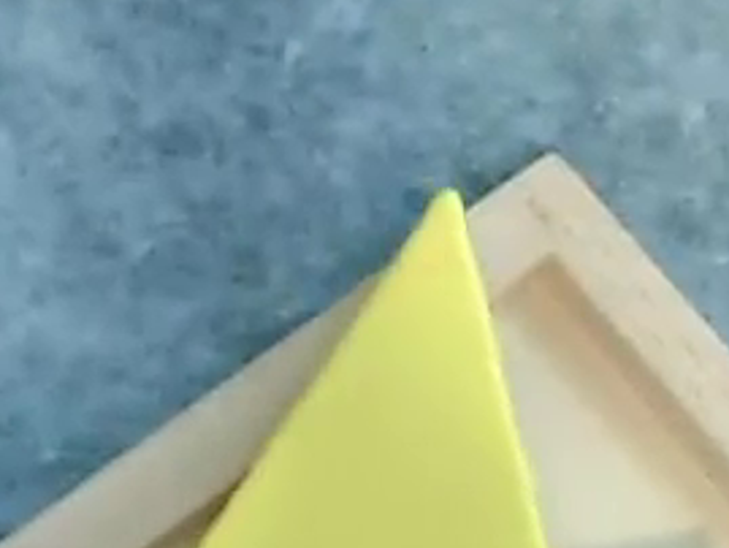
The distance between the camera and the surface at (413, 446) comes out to 4.7 inches.
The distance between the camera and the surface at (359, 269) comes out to 6.0 inches.
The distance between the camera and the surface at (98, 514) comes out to 5.1 inches.
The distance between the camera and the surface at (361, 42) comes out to 6.5 inches.
